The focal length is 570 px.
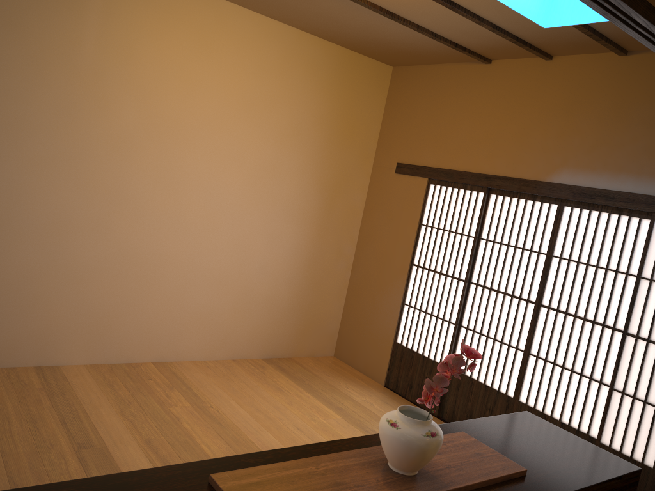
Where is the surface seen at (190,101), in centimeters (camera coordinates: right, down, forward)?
(-111, -103, 458)

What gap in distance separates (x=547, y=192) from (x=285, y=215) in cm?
231

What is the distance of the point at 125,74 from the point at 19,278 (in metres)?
1.68

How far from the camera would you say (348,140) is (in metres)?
5.60

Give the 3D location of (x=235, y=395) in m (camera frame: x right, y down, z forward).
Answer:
(-0.72, 1.31, 4.45)

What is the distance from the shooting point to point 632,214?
380 cm

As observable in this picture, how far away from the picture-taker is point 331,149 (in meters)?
5.50

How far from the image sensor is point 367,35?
15.7 ft

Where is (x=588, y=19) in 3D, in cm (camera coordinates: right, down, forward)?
(123, -99, 268)

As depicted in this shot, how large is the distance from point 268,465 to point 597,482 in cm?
113

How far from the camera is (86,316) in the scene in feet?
14.4

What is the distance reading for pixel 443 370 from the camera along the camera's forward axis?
175 centimetres

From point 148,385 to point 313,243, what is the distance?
6.71ft

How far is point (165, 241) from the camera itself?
4.67 m

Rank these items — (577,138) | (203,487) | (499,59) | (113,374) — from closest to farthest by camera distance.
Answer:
(203,487) < (577,138) < (113,374) < (499,59)

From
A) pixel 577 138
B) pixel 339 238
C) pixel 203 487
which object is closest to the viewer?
pixel 203 487

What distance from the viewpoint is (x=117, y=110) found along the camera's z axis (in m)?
4.26

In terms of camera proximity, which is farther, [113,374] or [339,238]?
[339,238]

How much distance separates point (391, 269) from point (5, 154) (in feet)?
11.0

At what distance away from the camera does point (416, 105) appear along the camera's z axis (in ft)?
17.8

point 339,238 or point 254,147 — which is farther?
point 339,238

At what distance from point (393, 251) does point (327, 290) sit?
0.82 metres

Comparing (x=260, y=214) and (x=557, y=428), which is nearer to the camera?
(x=557, y=428)
